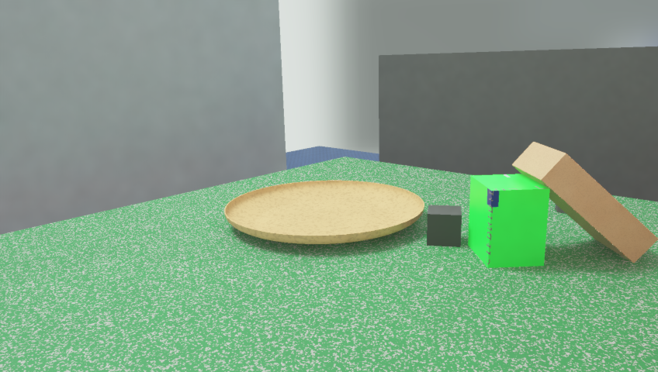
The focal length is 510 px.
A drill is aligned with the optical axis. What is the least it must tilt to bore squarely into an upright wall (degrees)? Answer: 14
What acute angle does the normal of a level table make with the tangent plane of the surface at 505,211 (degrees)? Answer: 0
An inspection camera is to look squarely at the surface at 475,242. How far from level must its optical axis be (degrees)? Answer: 0
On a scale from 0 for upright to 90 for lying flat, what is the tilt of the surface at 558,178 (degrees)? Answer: 0
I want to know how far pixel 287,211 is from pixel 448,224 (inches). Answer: 10.0
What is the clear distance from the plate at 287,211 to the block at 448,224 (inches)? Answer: 0.5
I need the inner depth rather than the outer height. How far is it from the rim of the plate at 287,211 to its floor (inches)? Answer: 0.9
